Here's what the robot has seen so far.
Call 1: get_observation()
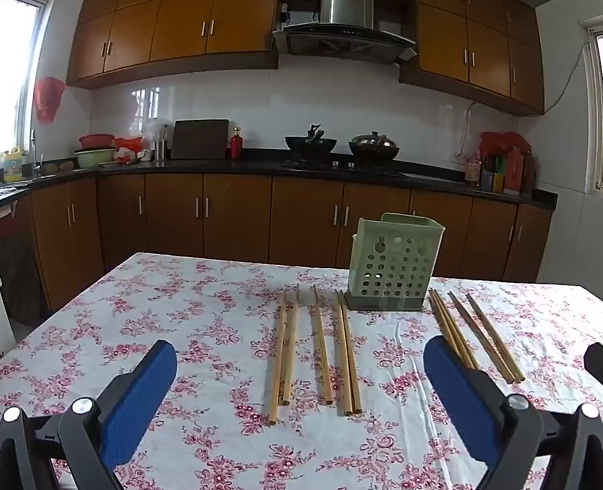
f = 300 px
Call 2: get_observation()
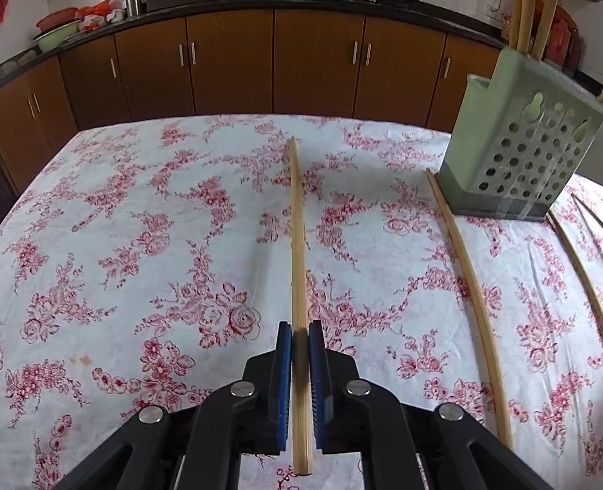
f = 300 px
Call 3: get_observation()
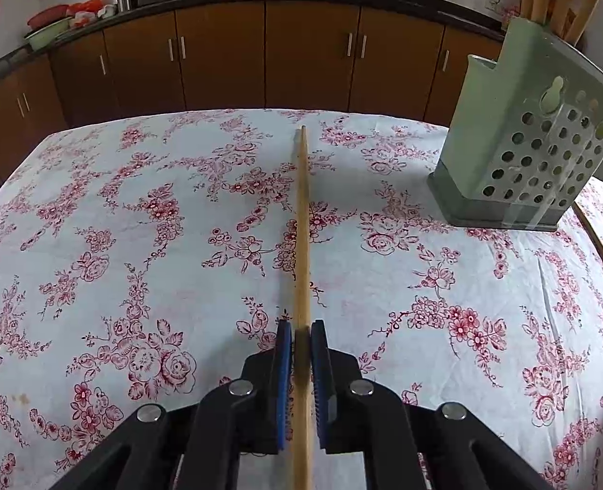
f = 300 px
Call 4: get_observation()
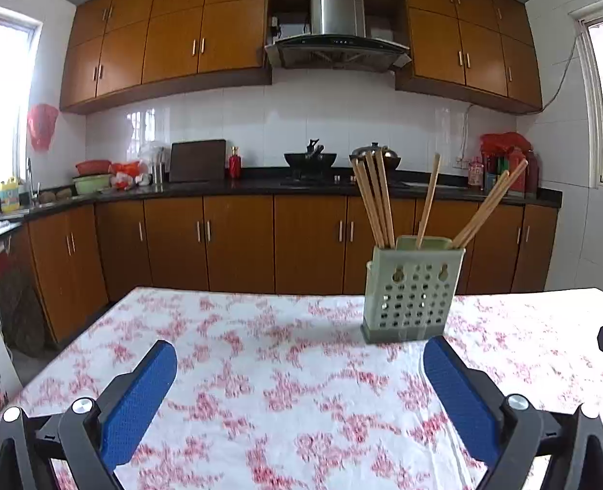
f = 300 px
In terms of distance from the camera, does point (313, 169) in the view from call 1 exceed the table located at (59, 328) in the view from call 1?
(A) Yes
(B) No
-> (A)
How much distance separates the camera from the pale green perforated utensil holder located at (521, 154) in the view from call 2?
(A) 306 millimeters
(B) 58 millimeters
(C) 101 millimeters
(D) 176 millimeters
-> (D)
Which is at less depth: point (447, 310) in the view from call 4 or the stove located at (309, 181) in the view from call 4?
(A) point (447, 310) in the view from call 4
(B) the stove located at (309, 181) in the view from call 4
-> (A)
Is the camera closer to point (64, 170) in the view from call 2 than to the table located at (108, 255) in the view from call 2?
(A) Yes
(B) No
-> (B)
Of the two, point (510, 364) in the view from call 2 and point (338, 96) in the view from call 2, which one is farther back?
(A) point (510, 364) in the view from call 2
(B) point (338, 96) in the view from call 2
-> (B)
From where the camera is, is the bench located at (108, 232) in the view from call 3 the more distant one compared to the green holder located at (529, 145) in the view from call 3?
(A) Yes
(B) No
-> (A)
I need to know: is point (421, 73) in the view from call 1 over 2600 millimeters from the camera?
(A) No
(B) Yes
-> (A)
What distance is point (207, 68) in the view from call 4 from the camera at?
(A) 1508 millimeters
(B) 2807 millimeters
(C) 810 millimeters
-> (A)
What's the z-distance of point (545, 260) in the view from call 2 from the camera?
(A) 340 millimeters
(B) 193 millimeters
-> (B)
